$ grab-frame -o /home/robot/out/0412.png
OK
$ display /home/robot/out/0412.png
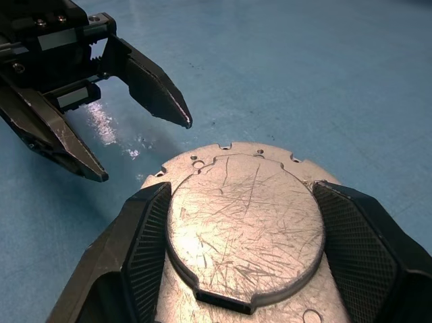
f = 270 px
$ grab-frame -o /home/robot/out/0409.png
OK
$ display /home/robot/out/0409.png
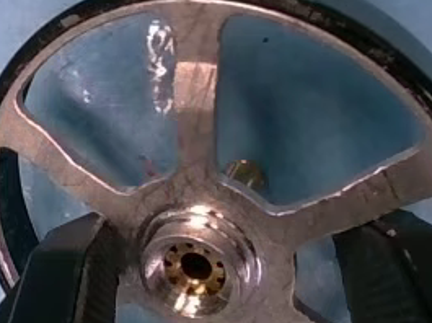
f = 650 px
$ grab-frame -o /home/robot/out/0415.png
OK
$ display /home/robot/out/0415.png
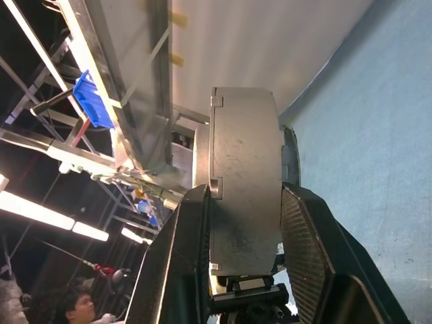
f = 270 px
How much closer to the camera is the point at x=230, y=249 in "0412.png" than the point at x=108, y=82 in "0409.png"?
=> 1.4 inches
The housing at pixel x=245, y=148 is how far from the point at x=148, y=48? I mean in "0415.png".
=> 25.4 inches
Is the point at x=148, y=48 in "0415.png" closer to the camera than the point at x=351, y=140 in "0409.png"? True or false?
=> False
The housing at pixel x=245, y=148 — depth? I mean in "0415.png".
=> 3.8 inches
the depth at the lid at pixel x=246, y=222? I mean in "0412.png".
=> 3.5 inches
